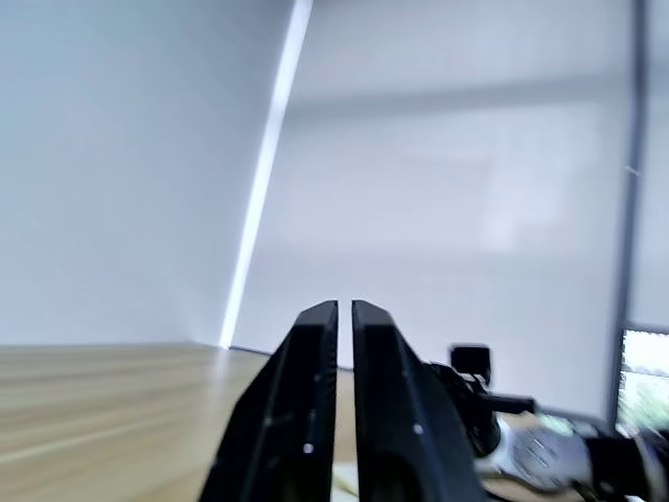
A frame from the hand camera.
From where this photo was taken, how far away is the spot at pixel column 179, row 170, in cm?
80.5 cm
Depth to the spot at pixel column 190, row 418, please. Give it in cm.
43.3 cm
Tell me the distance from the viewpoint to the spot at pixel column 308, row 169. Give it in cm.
103.3 cm
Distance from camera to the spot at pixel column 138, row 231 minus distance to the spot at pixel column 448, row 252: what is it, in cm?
-15.5 cm
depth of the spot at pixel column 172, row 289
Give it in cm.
84.2 cm
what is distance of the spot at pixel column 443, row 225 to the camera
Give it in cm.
90.0 cm
